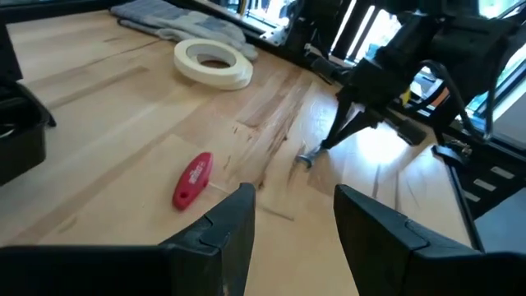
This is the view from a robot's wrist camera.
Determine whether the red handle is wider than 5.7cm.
nope

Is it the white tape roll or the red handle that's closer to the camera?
the red handle

